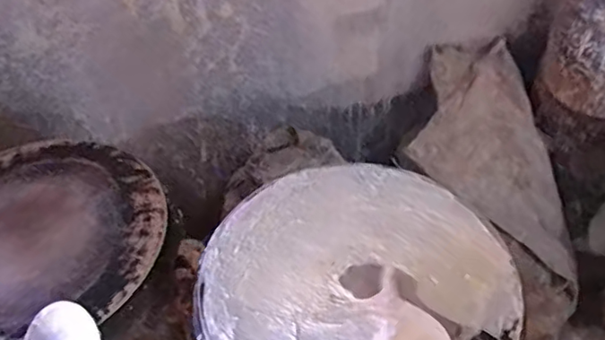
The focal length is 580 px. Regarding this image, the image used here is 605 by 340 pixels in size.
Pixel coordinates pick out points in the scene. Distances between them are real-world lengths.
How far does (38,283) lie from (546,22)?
1465mm

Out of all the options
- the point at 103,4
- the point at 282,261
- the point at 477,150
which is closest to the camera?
the point at 282,261

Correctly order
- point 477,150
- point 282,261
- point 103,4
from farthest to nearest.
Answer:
1. point 477,150
2. point 103,4
3. point 282,261

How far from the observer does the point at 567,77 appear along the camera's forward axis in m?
1.442

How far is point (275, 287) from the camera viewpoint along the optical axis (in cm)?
71.8

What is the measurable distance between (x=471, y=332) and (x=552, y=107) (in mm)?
1013

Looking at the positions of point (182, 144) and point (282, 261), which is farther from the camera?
point (182, 144)

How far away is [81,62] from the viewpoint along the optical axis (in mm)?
1385

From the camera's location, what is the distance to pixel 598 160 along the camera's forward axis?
1546 mm

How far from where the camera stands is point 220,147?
166.4 centimetres

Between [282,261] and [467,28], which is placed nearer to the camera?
[282,261]

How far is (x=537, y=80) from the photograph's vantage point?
156.8cm

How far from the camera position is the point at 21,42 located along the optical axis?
4.283 feet

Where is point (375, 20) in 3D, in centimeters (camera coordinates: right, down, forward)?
(18.8, -38.3, 156.4)

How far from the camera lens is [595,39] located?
4.363ft

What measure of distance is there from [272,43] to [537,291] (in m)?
0.954

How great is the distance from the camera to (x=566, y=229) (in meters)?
1.601

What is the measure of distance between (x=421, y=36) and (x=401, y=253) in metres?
0.994

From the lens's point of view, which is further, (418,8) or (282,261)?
(418,8)

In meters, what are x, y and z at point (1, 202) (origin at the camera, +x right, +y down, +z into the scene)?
(-0.435, 0.047, 0.831)

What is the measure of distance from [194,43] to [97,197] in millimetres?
689

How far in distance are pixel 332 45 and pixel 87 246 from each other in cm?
98.5

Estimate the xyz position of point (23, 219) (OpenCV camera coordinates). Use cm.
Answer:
(-38.6, 6.9, 79.4)
